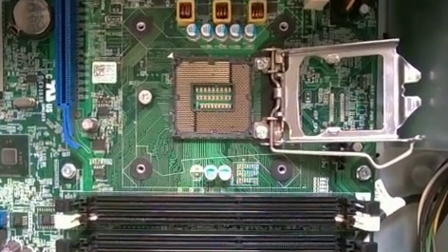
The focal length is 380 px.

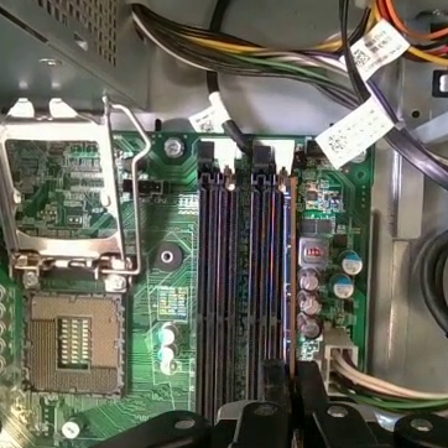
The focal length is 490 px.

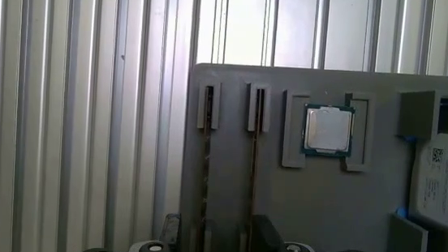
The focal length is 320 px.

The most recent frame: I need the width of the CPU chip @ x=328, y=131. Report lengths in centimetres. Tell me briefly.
It measures about 3.4 cm.
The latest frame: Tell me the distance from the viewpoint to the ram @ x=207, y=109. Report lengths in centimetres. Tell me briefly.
Depth: 23.4 cm.
